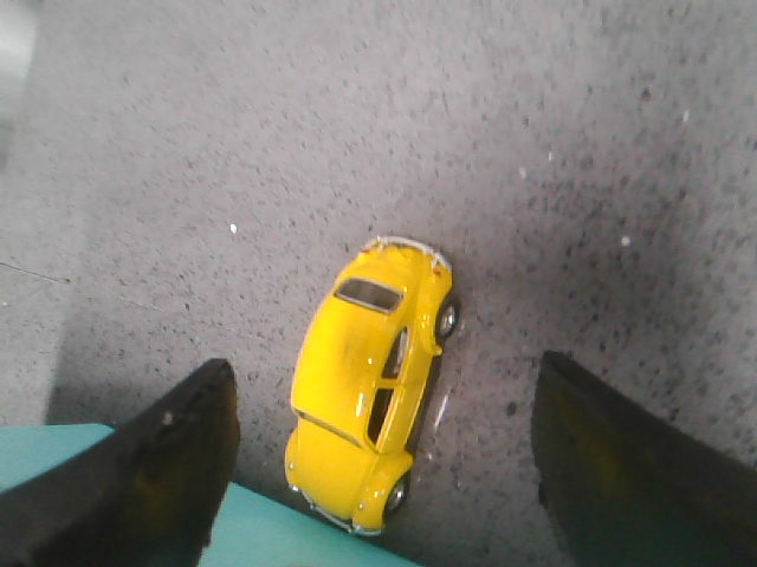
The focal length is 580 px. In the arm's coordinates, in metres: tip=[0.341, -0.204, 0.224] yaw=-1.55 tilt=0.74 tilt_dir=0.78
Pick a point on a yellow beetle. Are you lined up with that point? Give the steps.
Yellow beetle: at (385, 319)
Going straight down, the gripper lands at: (530, 399)
Error right in the image ≈ -0.040 m
Error up in the image ≈ 0.026 m
Image right, in the arm's axes = (cos(yaw), sin(yaw)) = (cos(-1.55), sin(-1.55)) = (0.021, -1.000)
Image up, in the arm's axes = (-sin(yaw), cos(yaw)) = (1.000, 0.021)
Move = error right × image right + error up × image up = -0.040 × (0.021, -1.000) + 0.026 × (1.000, 0.021) = (0.025, 0.041) m
Goal = tip + move = (0.341, -0.204) + (0.025, 0.041) = (0.366, -0.163) m
Distance to move = √(0.025² + 0.041²) = 0.048 m
Lined up (within 0.02 m)? 0.048 ≥ 0.02, so no
